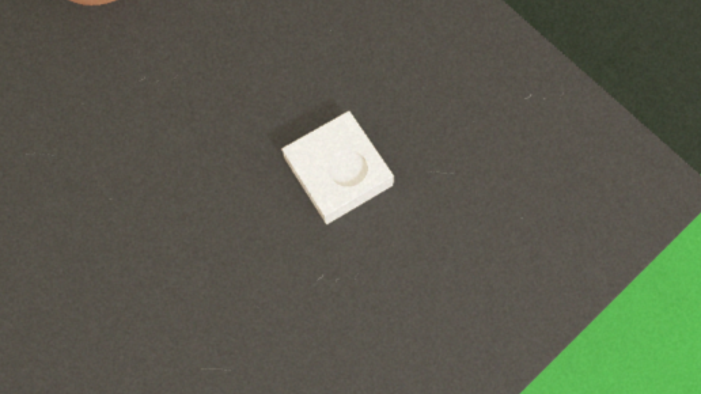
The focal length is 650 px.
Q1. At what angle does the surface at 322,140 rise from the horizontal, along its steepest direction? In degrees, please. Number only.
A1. 0

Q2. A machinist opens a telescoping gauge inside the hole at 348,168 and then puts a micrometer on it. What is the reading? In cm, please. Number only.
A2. 3

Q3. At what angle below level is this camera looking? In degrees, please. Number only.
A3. 70

